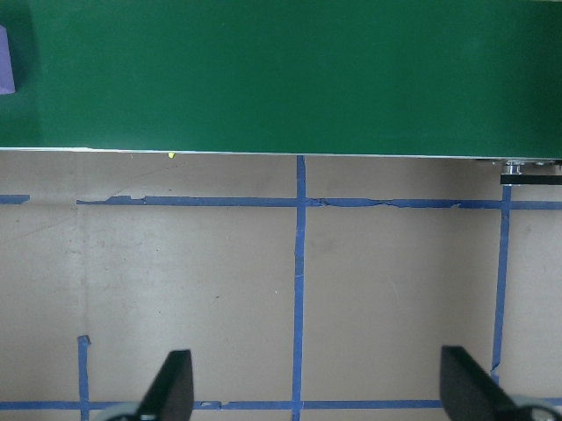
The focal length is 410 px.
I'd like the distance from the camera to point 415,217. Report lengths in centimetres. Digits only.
47.0
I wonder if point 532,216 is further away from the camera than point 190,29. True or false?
True
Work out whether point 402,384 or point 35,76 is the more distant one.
point 402,384
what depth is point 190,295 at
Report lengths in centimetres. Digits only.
46.7
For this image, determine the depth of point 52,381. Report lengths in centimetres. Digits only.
46.9
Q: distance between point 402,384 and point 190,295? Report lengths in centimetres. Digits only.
27.3
